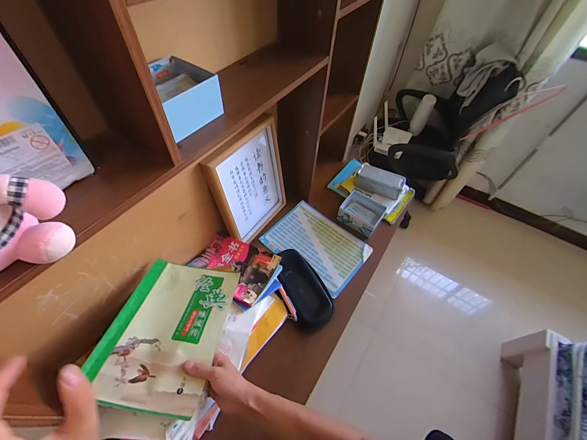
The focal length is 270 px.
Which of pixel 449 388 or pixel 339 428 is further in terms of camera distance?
pixel 449 388

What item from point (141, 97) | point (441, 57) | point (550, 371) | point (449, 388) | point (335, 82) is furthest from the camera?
point (441, 57)

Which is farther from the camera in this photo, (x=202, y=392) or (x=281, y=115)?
(x=281, y=115)

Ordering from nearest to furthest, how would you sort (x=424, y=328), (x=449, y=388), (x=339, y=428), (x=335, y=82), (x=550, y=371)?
1. (x=339, y=428)
2. (x=335, y=82)
3. (x=550, y=371)
4. (x=449, y=388)
5. (x=424, y=328)

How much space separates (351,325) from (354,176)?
2.833 ft

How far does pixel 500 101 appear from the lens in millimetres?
1173

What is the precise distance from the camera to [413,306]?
1.696m

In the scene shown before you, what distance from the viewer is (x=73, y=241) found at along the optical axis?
0.856 ft

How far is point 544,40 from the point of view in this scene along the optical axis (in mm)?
1088

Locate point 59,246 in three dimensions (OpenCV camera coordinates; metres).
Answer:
(-0.215, 0.024, 0.247)

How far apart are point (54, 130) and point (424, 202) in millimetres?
1852

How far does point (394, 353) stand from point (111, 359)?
1.268m

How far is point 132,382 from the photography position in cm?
42.1

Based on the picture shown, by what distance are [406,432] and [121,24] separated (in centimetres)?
159.2

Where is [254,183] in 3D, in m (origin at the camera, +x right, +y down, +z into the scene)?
(-0.109, -0.101, 0.742)

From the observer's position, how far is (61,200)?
237 millimetres

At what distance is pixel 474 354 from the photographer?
136.3cm

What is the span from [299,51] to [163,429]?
2.370 ft

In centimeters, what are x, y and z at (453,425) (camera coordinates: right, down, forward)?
(67.7, 87.4, 114.2)

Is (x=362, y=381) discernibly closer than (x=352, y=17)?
No

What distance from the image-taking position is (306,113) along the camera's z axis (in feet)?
2.241

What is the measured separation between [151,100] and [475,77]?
149.7cm

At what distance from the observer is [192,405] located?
1.350ft
